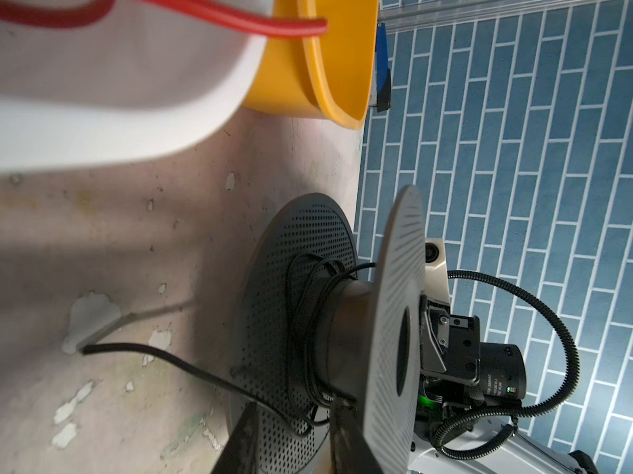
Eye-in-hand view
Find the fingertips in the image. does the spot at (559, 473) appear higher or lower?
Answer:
In the image, the spot at (559, 473) appears lower than the fingertips.
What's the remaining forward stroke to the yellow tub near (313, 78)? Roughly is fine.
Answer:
That'd be 5 cm.
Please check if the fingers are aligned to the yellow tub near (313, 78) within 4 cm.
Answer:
No
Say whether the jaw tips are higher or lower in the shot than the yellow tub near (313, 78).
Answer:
In the shot, the jaw tips appear lower than the yellow tub near (313, 78).
